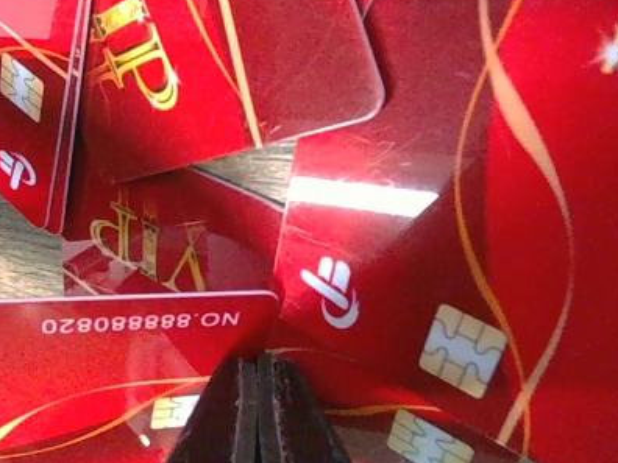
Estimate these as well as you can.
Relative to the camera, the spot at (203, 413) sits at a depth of 0.08 m.
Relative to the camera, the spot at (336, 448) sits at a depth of 0.07 m.
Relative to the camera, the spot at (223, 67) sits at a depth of 0.08 m.
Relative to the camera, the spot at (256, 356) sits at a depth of 0.09 m.
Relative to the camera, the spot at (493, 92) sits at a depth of 0.06 m.
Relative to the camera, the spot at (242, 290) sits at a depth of 0.09 m.
